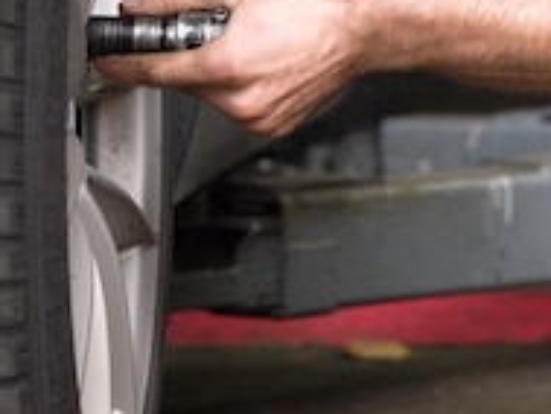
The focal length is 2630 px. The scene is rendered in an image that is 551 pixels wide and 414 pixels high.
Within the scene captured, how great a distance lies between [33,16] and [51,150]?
92 mm

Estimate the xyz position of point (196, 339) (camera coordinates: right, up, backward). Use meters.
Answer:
(-0.11, -0.19, -3.82)

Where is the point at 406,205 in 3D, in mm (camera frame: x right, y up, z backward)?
(158, 2, -3166)

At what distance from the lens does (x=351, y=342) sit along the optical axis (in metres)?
3.76

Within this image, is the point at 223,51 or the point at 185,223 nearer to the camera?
the point at 223,51

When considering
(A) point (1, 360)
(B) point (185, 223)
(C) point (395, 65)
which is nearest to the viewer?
(A) point (1, 360)

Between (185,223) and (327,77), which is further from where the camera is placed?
(185,223)

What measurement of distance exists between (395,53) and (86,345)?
1.04ft

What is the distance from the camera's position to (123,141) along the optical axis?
2.06m

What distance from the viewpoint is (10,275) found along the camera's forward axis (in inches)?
66.1

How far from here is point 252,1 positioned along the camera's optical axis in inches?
75.2

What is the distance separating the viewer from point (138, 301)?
6.97 feet

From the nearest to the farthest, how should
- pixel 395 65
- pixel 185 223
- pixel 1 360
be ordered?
pixel 1 360 → pixel 395 65 → pixel 185 223

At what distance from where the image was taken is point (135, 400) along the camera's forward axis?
2090 mm

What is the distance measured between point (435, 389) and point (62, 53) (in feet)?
5.66

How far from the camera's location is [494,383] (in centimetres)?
340

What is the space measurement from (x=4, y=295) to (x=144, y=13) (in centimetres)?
33

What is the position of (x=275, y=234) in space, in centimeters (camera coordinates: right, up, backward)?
(0, -3, -299)

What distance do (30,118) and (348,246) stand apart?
1.43 metres

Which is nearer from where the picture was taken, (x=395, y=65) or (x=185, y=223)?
(x=395, y=65)

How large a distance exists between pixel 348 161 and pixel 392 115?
1.14 ft

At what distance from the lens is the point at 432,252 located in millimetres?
3213

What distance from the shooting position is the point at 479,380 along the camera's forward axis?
3.43 metres
